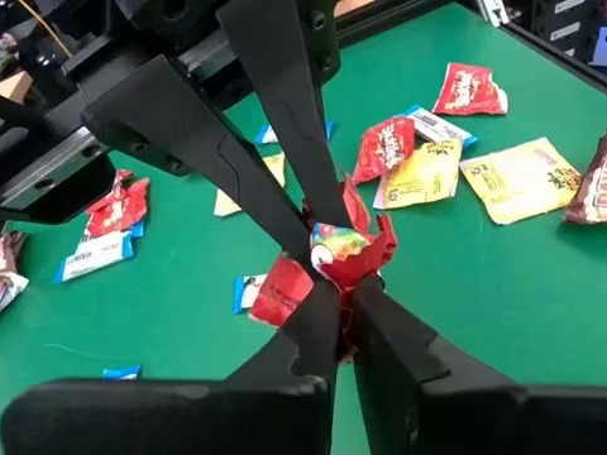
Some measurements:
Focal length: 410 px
Query: Please determine how far apart the red packet at (473, 95) and the yellow packet at (524, 178) are.
Result: 0.137 m
Query: closer one? the yellow packet at (524, 178) / the red packet at (473, 95)
Result: The yellow packet
Query: What does the yellow packet at (524, 178) measure across?
Result: 0.073 m
